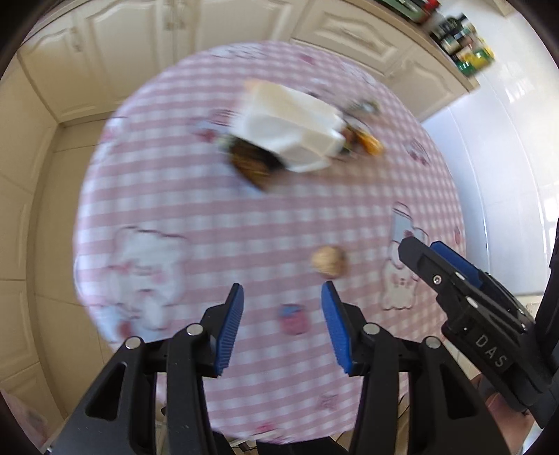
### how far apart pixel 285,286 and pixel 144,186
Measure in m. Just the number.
0.157

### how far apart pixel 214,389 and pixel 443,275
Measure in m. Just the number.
0.197

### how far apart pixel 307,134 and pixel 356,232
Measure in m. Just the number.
0.116

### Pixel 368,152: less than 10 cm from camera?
No.

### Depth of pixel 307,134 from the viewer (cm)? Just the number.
15.5

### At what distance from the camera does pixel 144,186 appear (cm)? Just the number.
16.1

